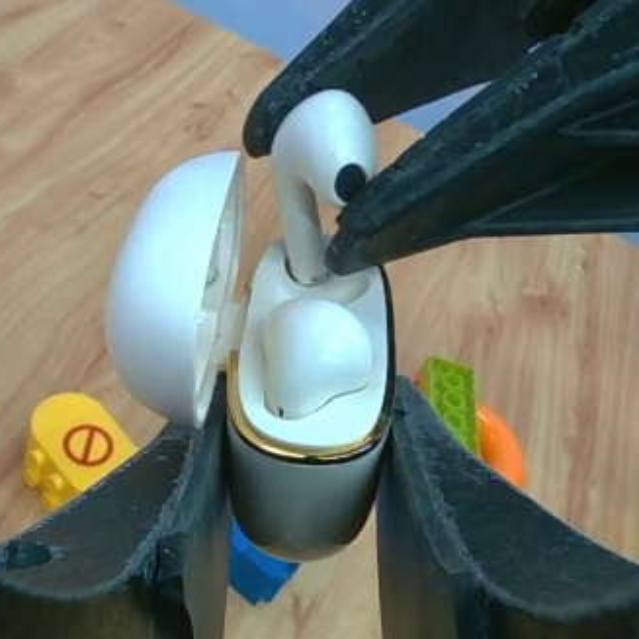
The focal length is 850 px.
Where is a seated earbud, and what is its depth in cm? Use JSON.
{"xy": [317, 344], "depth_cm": 10.9}
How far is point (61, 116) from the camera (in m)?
0.63
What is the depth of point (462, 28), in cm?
14.2
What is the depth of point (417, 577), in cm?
9.0
